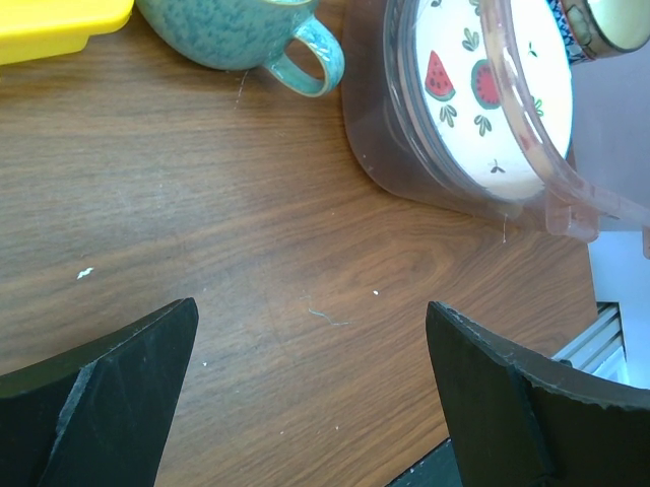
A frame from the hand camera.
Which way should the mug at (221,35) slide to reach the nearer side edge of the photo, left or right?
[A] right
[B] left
B
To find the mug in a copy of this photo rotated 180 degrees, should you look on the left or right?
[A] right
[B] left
A
